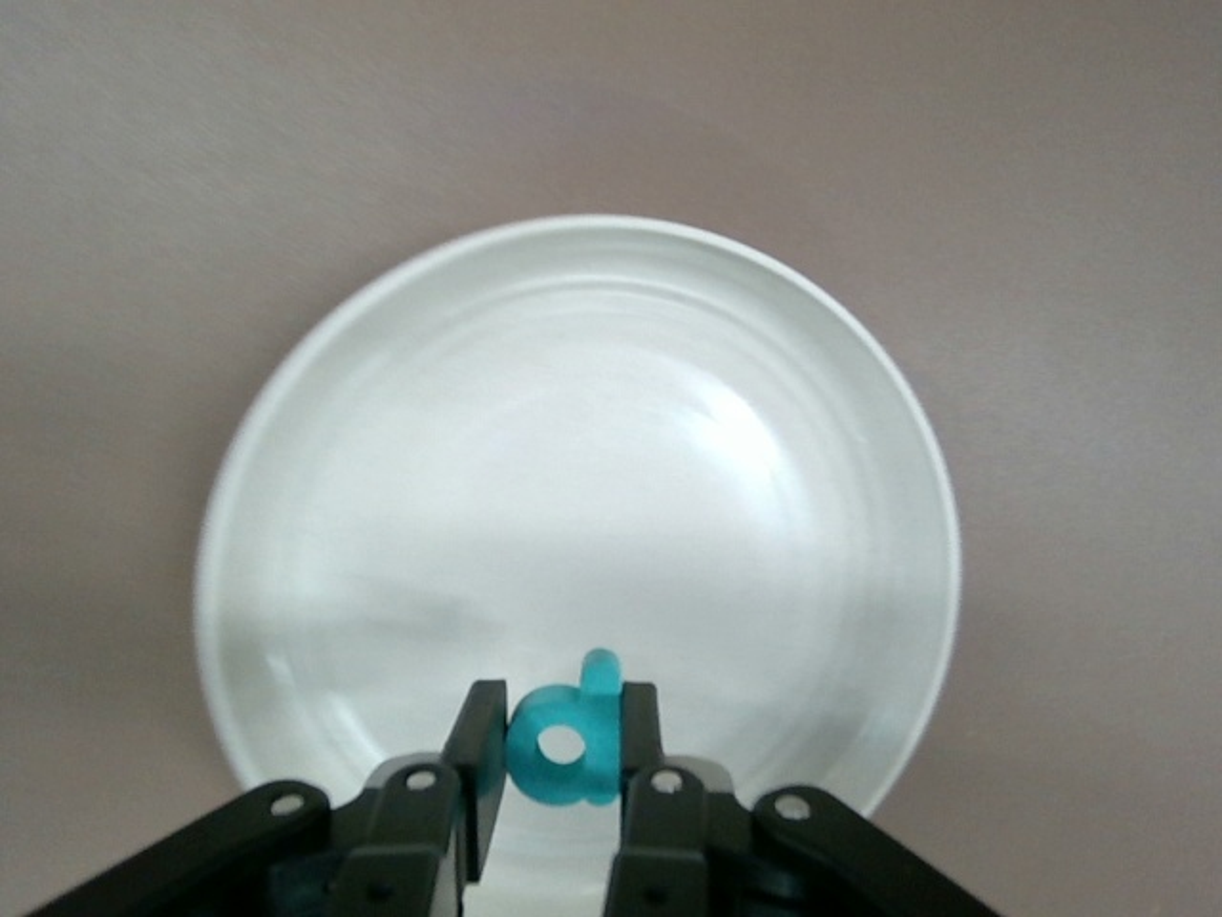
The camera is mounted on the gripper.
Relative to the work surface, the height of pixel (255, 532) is 1.8 centimeters.
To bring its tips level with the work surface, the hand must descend 5.1 centimeters.
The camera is 20.7 centimeters above the work surface.
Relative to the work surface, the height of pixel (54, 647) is 0.0 centimeters.
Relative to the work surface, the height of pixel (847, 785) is 1.8 centimeters.
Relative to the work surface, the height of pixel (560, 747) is 6.0 centimeters.
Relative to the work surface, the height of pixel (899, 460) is 1.9 centimeters.
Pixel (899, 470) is 1.8 centimeters above the work surface.
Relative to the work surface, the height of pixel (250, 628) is 1.6 centimeters.
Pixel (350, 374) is 1.6 centimeters above the work surface.
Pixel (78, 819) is 0.0 centimeters above the work surface.
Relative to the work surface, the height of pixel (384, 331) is 1.7 centimeters.
